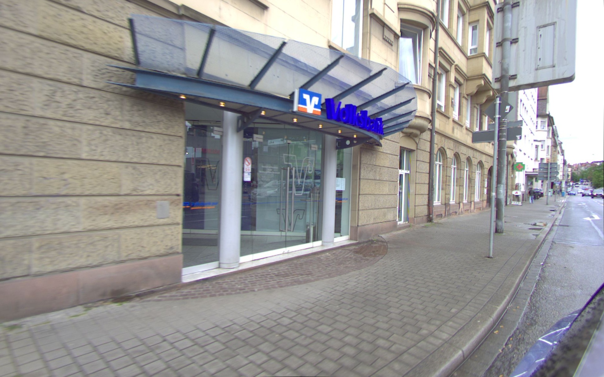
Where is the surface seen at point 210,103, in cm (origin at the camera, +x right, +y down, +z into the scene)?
(-123, -111, 441)

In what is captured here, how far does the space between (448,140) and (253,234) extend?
31.6ft

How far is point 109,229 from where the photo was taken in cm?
367

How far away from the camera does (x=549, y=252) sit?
24.6 feet

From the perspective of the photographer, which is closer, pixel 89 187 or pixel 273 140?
pixel 89 187

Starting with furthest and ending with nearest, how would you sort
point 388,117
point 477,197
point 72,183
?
point 477,197
point 388,117
point 72,183

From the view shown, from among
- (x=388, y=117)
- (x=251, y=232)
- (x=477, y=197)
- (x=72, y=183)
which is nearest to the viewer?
(x=72, y=183)

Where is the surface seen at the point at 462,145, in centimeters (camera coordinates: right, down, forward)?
(792, -180, 1500)

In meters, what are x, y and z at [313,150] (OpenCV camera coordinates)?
(0.40, -0.87, 8.13)

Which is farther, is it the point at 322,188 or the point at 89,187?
the point at 322,188

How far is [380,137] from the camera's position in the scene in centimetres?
779

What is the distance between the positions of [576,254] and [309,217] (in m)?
6.21

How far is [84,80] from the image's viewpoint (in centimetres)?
343

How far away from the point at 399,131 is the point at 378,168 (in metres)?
1.72

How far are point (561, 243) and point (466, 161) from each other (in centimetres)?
855

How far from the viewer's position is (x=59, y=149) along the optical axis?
3.29m

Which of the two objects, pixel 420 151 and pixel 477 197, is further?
pixel 477 197

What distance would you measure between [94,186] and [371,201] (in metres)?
6.47

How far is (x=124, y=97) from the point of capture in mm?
3704

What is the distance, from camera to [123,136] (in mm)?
3721

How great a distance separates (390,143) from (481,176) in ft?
43.0

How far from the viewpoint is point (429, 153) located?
11.6 metres

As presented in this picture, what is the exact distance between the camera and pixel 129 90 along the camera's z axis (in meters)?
3.75
